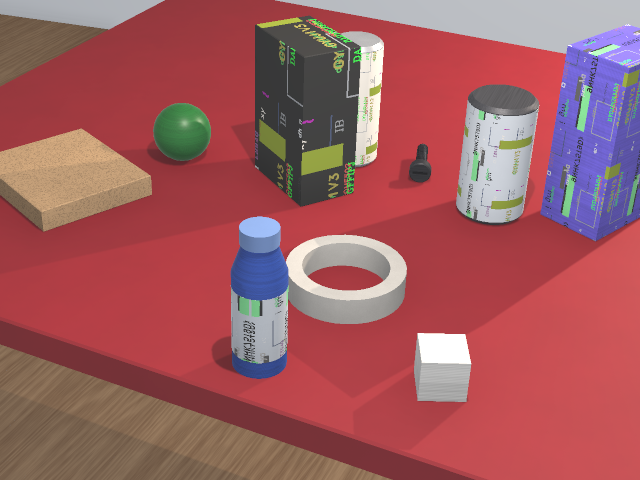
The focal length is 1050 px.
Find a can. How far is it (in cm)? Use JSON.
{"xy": [496, 153], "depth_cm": 97.5}
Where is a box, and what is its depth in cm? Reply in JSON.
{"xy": [68, 179], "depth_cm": 102.3}
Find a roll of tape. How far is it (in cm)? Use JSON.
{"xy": [343, 301], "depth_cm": 85.9}
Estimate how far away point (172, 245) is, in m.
0.968
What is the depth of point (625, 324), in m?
0.883
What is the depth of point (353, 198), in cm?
105.5
